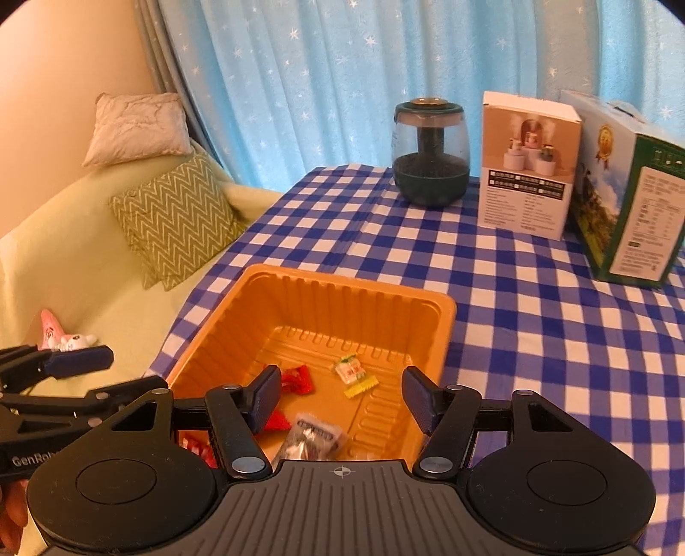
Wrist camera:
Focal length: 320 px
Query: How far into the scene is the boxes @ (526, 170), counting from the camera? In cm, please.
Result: 34.8 centimetres.
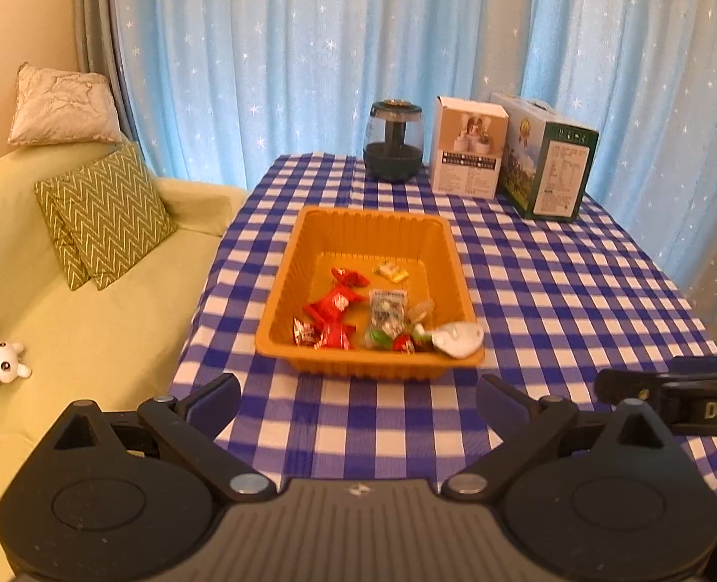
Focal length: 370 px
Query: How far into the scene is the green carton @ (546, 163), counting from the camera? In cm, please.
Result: 59.3 centimetres.
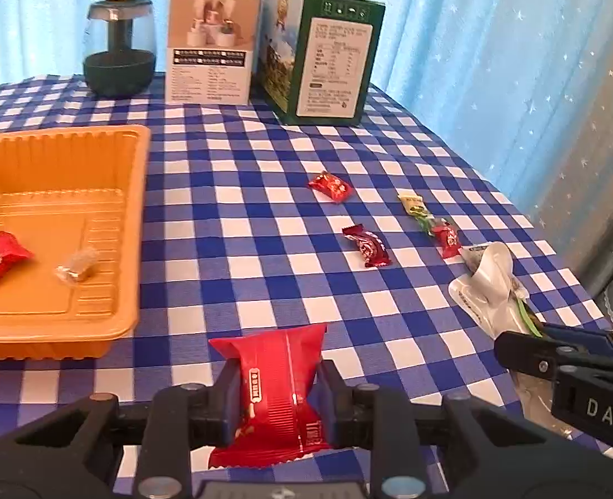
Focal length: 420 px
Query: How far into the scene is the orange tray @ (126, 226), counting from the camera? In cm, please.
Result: 28.5 centimetres.
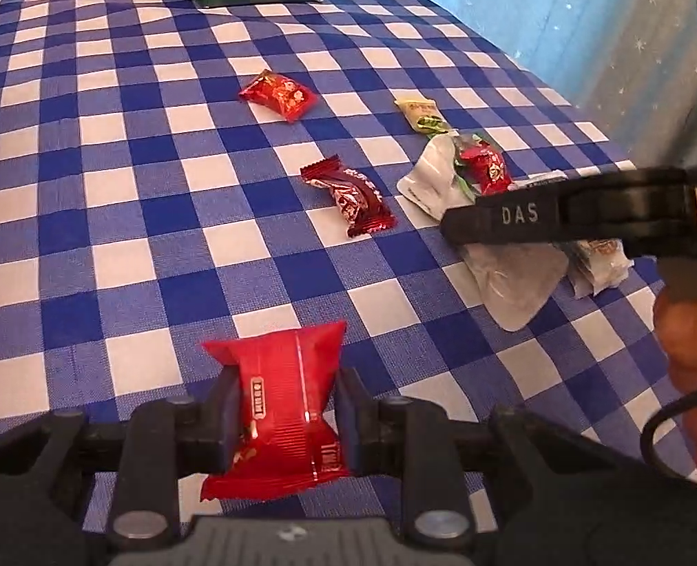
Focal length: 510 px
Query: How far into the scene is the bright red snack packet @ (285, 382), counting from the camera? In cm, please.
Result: 14.3 centimetres.
